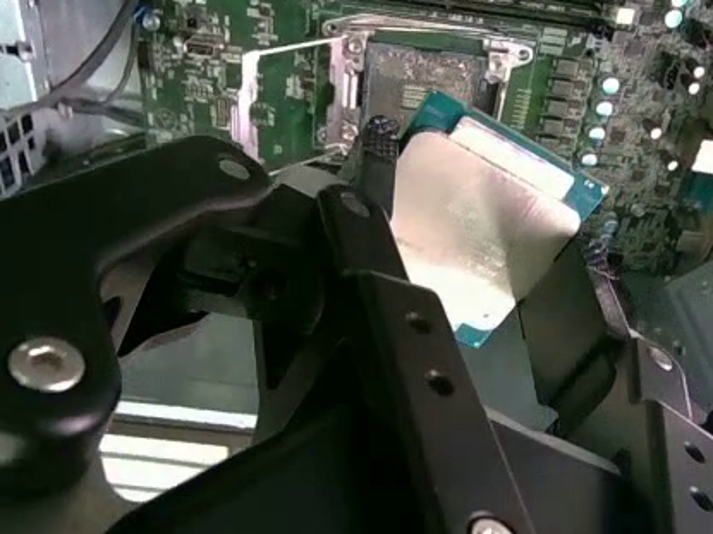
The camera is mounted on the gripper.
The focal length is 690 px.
Operator: How much more distant from the viewpoint is point (134,21) than point (289,344)?
A) 13.4 centimeters
B) 22.9 centimeters
Robot: B
Operator: How much more distant from the viewpoint is point (698,67) than point (559,251)?
A) 35.1 centimeters
B) 16.1 centimeters
Robot: B
Operator: How much more distant from the viewpoint is point (155,122) than point (641,9)?
A) 17.0 centimeters
B) 10.3 centimeters
C) 3.7 centimeters
D) 6.2 centimeters
Robot: D
Operator: I'd like the distance from the camera to point (234,267).
A) 10.4 centimeters
B) 47.5 centimeters
C) 22.3 centimeters
Robot: A
